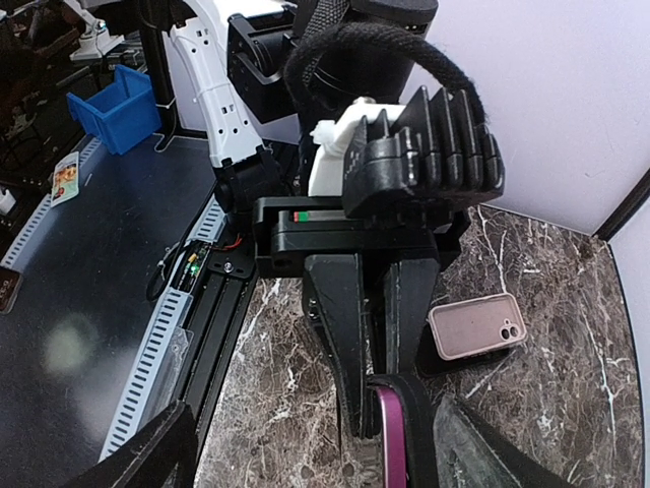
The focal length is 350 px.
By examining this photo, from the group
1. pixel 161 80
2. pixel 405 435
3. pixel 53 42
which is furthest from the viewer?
pixel 53 42

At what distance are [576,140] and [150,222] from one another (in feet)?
2.549

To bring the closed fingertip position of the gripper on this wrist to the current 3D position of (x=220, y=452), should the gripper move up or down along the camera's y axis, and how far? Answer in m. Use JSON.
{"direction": "down", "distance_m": 0.197}

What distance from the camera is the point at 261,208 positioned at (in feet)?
0.486

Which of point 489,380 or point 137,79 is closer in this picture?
point 489,380

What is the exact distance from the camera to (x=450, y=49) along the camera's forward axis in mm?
451

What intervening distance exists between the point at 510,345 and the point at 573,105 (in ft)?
1.368

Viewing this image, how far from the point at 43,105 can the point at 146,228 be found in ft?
9.116

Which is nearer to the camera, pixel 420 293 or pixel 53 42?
pixel 420 293

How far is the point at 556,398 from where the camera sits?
1.330 feet

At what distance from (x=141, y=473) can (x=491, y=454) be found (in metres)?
0.081

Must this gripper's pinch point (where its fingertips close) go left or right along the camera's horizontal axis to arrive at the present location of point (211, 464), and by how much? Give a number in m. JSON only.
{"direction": "left", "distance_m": 0.124}

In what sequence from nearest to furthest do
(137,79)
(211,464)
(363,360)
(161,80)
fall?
1. (363,360)
2. (211,464)
3. (161,80)
4. (137,79)

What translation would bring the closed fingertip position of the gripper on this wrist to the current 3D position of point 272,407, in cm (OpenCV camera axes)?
(-5.3, 14.8, 30.3)

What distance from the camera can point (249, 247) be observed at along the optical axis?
522mm

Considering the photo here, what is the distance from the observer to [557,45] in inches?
15.19

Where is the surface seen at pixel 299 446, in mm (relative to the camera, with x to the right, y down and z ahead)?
(-20, 241, 370)

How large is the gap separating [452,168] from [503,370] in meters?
0.481

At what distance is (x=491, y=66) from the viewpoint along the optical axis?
0.453 metres

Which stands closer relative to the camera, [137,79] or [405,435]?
[405,435]

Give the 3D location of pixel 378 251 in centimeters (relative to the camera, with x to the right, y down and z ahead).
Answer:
(2.6, 0.3, 14.1)

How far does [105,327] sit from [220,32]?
0.416m

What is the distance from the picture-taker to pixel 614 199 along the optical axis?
56.3 centimetres

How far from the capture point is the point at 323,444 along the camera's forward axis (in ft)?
1.223

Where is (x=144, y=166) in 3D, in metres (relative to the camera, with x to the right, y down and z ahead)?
(-0.338, -0.156, 0.621)

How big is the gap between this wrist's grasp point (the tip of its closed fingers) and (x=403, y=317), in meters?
0.060

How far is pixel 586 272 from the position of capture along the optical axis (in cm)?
54.0
